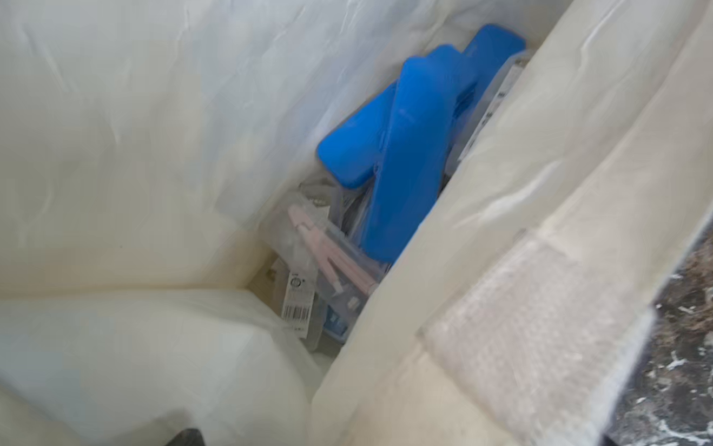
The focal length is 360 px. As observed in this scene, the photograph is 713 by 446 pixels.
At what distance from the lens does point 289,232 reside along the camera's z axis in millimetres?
294

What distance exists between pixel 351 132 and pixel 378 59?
2.35 inches

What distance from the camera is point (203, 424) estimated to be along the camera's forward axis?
0.151 metres

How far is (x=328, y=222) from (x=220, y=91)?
12.4 cm

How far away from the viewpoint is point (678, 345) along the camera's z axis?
0.264 m

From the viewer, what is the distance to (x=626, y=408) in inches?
10.09

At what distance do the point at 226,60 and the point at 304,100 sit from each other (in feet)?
0.264

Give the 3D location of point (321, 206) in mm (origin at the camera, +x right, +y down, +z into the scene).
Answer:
(-28, -12, 304)

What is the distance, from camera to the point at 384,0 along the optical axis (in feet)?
0.868

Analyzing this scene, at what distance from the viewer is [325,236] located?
28.9 centimetres

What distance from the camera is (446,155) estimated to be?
0.956 feet

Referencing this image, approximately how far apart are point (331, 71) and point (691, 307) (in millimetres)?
337

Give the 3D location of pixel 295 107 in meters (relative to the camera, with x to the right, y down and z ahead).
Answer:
(-0.041, -0.075, 0.263)

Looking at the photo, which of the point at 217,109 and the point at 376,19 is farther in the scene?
the point at 376,19

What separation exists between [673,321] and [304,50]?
341mm

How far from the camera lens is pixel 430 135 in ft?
0.943

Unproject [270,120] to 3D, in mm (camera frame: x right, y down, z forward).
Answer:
(-55, -62, 249)

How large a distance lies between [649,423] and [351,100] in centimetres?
33.3

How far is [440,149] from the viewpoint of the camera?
286 millimetres
